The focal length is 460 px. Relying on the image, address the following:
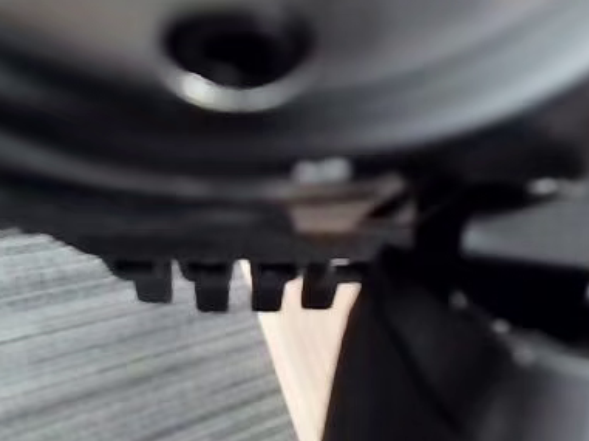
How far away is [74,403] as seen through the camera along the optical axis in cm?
48.4

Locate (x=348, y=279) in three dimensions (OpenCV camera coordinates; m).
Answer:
(0.013, 0.014, 0.110)

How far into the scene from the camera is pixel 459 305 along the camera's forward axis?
0.051 meters

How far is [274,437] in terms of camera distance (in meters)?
0.586

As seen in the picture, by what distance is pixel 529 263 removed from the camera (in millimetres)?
52

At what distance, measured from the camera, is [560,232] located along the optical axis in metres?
0.053

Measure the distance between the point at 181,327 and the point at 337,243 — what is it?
55.0 centimetres

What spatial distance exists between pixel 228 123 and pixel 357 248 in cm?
3.4

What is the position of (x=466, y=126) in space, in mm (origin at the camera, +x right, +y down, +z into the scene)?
(17, -9, 52)

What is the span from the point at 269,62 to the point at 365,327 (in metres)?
0.033

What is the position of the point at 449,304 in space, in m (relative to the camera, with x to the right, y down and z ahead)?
(0.017, 0.009, 0.051)

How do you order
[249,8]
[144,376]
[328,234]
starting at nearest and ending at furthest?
[249,8] < [328,234] < [144,376]

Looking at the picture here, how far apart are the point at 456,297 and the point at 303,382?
59.0cm

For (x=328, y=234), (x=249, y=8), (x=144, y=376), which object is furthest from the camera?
(x=144, y=376)

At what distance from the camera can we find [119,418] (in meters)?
0.500

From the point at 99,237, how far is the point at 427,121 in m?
0.044

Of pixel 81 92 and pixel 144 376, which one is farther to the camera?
pixel 144 376

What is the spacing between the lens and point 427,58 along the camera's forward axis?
0.168ft

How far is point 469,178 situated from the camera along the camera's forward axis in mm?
55

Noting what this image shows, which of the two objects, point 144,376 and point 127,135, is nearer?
point 127,135

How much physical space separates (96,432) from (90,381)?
0.060 meters

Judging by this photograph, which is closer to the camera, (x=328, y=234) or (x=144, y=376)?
(x=328, y=234)

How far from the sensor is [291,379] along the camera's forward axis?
61.5 centimetres
